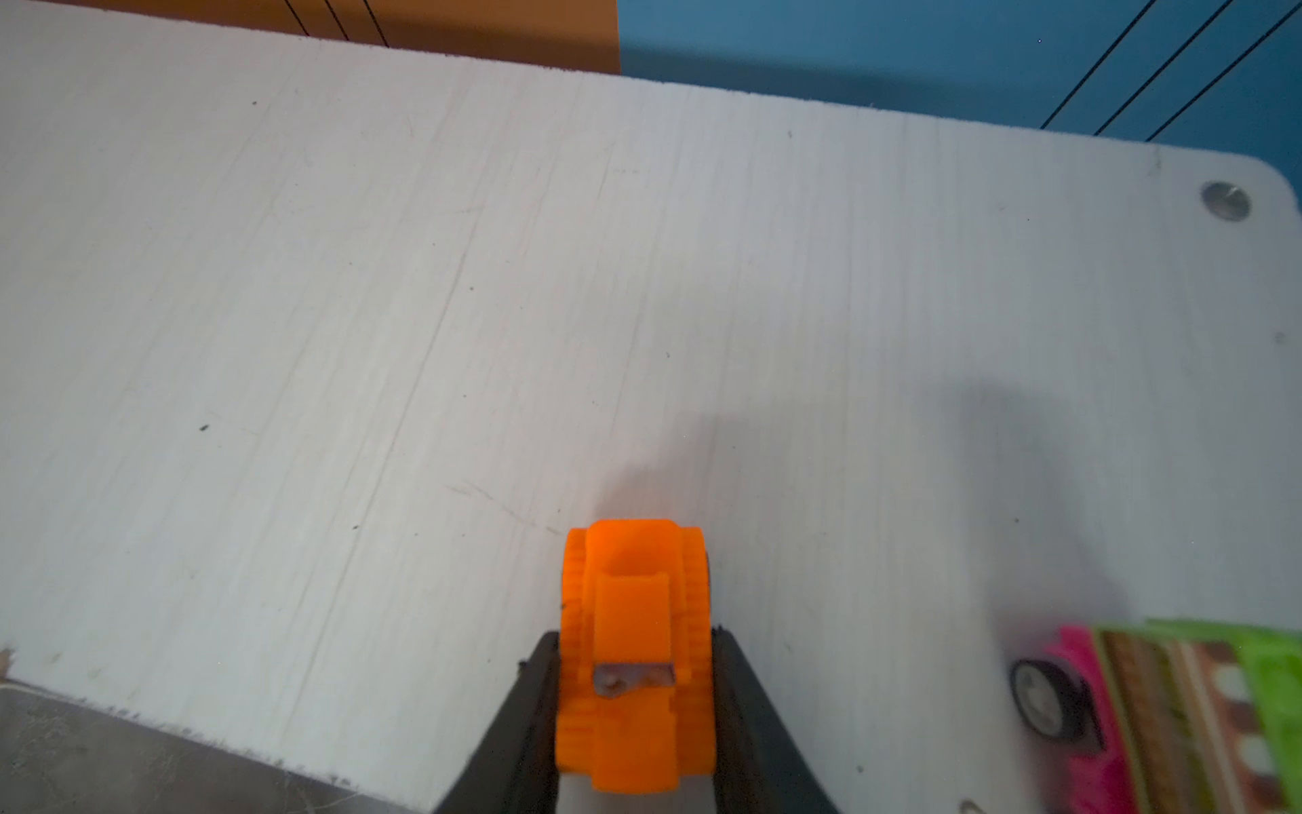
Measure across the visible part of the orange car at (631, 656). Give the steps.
Actual span ≈ 2.7 cm
Edge pixels: (561, 656), (711, 656)
Apparent span = 711 - 561 = 150 px
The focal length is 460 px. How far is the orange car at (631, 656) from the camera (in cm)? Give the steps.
Distance from the camera = focal length * actual span / apparent span = 460 * 2.7 / 150 = 8.3 cm
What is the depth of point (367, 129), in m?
0.155
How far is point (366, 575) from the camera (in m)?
0.107
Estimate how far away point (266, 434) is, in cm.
11.9
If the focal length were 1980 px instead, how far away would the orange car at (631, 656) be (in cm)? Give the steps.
Distance from the camera = focal length * actual span / apparent span = 1980 * 2.7 / 150 = 35.6 cm
